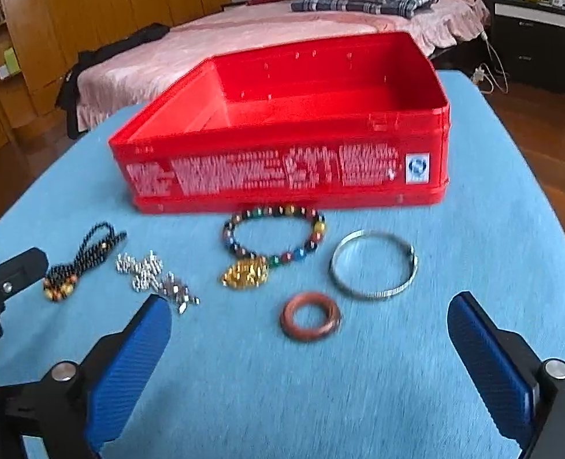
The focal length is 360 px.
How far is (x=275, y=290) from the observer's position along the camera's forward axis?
19.5 centimetres

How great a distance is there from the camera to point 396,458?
11.4 centimetres

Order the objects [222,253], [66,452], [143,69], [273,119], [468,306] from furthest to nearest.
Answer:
[143,69], [273,119], [222,253], [468,306], [66,452]

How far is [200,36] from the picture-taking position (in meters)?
1.301

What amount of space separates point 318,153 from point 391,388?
137 mm

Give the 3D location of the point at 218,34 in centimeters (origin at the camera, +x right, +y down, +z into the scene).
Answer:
(-26.5, -75.0, 122.2)

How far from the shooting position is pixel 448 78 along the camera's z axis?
395 millimetres

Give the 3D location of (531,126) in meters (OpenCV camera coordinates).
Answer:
(1.029, -0.407, 1.161)

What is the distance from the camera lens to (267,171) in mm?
224

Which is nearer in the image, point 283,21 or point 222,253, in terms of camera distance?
point 222,253

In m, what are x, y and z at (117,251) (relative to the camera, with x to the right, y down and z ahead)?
(-0.125, 0.019, 0.250)

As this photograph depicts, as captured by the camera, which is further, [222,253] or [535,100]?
[535,100]

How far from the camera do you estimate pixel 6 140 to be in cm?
256.5

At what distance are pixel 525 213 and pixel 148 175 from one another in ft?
0.866

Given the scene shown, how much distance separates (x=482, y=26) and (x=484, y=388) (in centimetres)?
207.4

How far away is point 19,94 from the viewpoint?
2.321m

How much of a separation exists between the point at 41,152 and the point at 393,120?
2827 mm

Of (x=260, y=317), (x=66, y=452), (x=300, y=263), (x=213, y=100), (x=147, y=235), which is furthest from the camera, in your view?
(x=213, y=100)

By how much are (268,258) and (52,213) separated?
0.263 m

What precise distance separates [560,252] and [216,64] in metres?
0.405

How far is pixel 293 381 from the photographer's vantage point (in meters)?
0.152

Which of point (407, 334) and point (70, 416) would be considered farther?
point (407, 334)

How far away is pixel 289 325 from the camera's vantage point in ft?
0.554
